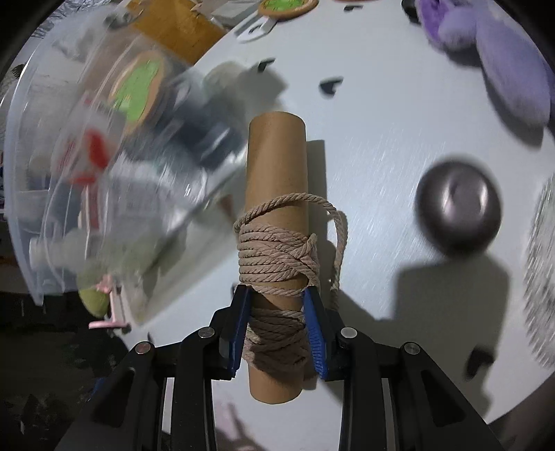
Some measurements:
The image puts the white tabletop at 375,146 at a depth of 13.3 cm.
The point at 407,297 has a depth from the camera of 11.4 cm.
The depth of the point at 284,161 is 12.2 cm.
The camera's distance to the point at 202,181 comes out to 20.1 cm.
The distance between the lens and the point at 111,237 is 17.4 cm.
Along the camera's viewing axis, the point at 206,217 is 22.2 cm out.
